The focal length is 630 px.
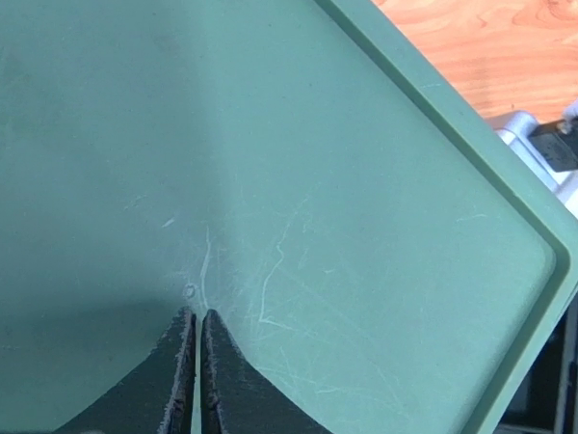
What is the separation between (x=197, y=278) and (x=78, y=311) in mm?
31

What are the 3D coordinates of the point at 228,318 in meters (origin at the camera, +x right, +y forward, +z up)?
(-0.016, 0.159, -0.026)

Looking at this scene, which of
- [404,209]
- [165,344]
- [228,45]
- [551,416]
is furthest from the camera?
[551,416]

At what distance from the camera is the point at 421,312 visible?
0.620 ft

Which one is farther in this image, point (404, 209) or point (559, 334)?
point (559, 334)

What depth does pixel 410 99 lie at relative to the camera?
0.187 m

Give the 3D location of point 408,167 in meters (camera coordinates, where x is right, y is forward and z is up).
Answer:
(0.033, 0.187, 0.014)

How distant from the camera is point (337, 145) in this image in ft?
0.576

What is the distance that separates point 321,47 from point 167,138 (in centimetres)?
5.0

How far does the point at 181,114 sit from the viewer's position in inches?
6.07

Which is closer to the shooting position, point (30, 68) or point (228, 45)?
point (30, 68)

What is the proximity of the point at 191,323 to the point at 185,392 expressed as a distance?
0.132 feet

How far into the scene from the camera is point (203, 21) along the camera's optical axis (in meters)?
0.157

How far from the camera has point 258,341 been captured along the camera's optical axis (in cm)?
16.3

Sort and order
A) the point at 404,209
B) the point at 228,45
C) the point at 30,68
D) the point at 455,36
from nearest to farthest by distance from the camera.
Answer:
the point at 30,68, the point at 228,45, the point at 404,209, the point at 455,36

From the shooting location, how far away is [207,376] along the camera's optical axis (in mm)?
104

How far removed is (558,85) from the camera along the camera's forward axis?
1.716 feet

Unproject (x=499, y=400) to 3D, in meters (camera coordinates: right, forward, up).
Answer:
(0.063, 0.197, -0.056)

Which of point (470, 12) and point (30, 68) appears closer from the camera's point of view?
point (30, 68)

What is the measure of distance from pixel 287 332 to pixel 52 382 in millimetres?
62

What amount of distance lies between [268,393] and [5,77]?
0.094 metres

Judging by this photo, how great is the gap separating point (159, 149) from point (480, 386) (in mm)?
123

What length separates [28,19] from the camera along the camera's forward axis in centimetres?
13.7
